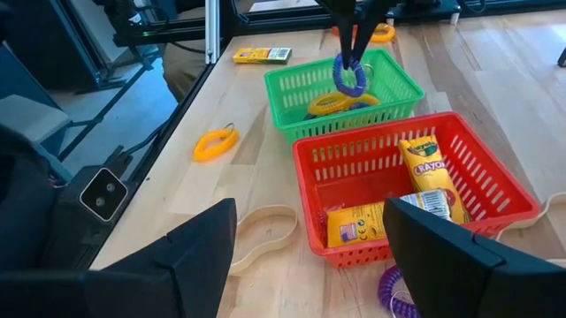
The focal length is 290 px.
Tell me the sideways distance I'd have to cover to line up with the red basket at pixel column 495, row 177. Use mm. 145 millimeters right
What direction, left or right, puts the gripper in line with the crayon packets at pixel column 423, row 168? right
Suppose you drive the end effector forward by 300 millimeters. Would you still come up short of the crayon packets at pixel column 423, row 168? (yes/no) no
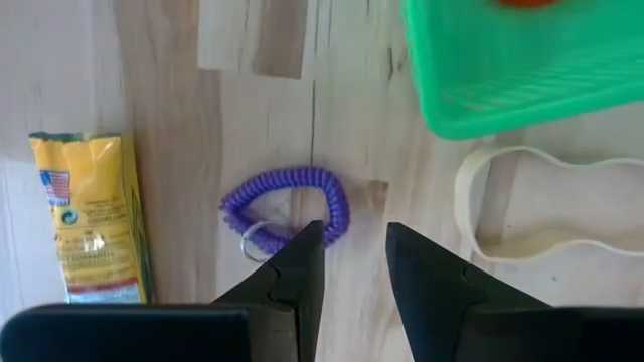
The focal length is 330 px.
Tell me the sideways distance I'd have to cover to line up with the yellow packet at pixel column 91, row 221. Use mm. 102 millimeters left
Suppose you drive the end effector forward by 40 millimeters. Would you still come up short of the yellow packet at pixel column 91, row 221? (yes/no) no
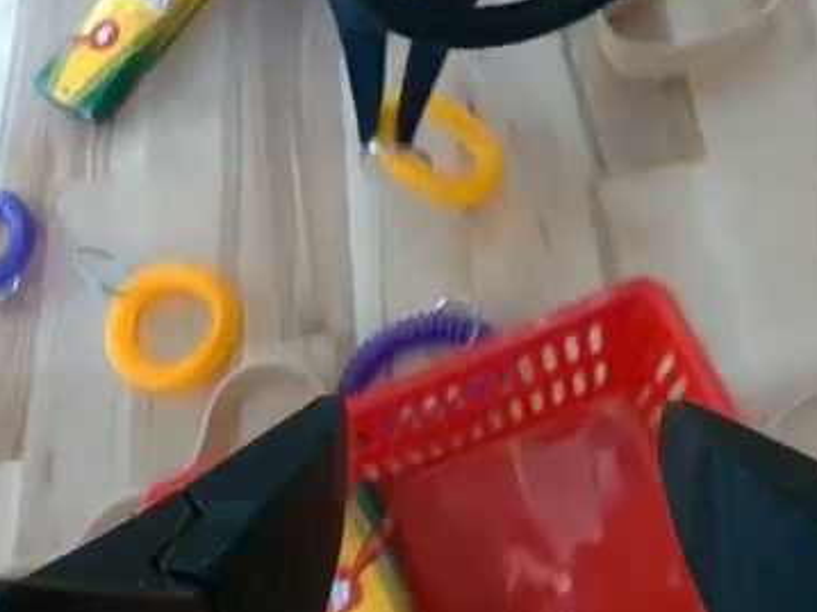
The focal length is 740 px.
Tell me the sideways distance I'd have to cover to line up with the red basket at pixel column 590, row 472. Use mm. 38 millimeters right
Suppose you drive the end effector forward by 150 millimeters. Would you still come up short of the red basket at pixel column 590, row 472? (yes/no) no
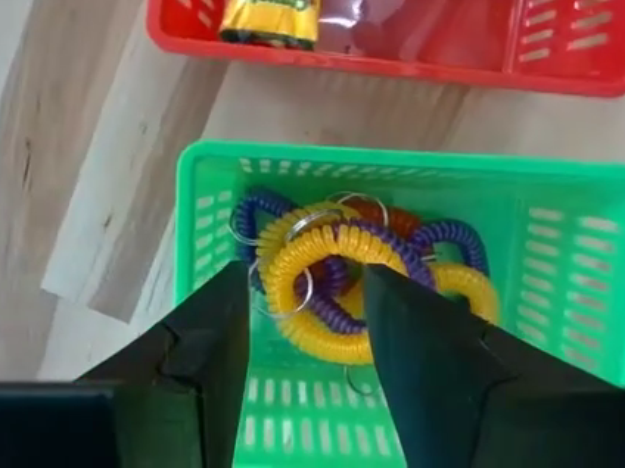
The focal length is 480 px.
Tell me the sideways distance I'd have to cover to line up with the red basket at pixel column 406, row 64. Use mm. 33 millimeters right
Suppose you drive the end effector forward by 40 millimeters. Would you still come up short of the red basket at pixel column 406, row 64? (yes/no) yes
